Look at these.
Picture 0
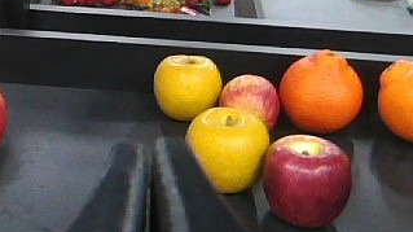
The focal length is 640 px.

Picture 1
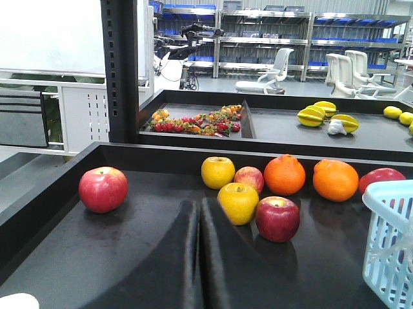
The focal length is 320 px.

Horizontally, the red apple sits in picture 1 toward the right.
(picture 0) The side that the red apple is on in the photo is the right.
